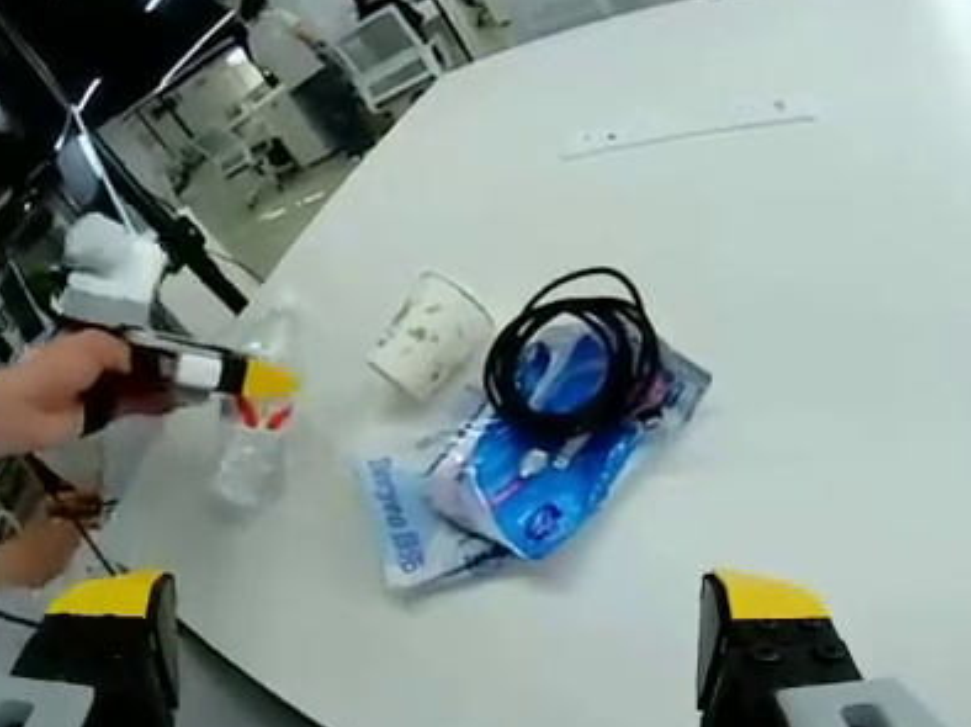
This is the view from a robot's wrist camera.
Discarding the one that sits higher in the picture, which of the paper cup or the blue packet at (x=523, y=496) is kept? The blue packet
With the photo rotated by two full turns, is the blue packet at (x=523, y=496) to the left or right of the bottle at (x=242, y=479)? Right
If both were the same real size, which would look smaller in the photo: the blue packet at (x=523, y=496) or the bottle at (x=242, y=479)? The bottle
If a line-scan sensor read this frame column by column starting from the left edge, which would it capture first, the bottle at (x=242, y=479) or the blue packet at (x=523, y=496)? The bottle
